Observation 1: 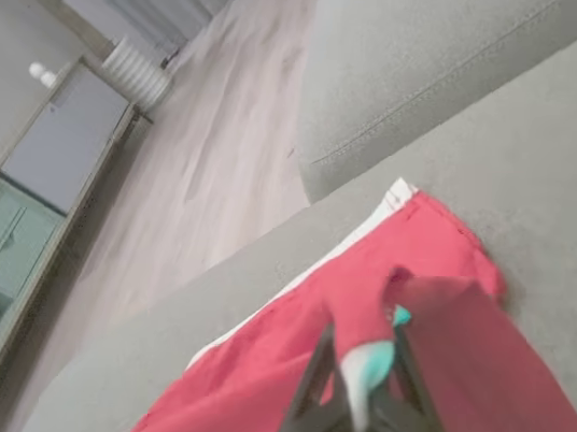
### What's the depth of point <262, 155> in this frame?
Its depth is about 1.71 m.

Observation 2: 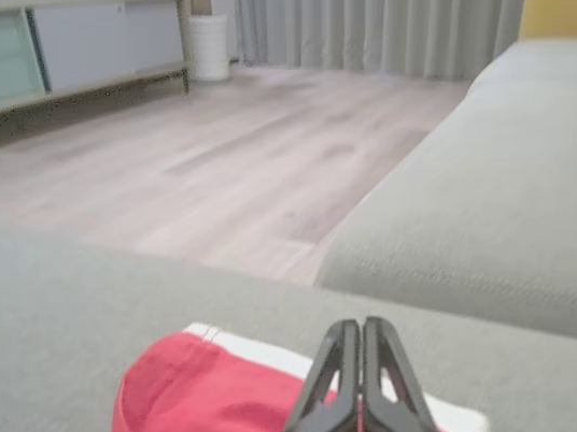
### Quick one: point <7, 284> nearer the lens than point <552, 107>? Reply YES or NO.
YES

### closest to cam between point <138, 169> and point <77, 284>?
Point <77, 284> is nearer.

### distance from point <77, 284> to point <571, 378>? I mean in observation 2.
Looks like 0.37 m.

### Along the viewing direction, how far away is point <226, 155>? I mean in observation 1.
1.96 m from the camera.

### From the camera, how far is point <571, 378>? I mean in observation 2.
Estimated at 0.29 m.

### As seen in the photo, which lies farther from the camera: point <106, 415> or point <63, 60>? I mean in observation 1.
Point <63, 60> is further away.

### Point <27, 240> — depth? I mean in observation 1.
I'd say 2.33 m.

